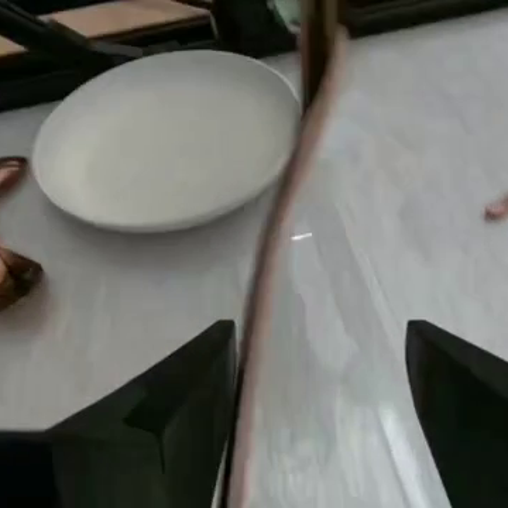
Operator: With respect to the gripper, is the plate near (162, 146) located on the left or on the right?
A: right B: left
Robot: B
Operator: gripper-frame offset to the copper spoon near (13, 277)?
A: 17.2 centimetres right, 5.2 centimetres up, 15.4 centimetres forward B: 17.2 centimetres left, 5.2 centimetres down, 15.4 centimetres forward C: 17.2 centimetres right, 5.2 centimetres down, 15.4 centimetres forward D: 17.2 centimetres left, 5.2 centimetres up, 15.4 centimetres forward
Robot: B
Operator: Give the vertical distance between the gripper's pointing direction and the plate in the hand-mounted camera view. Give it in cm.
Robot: 1.2 centimetres up.
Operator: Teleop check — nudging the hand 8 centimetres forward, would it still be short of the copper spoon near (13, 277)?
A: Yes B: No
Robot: A
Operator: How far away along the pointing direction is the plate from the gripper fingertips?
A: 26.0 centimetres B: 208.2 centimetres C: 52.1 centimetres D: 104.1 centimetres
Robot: A
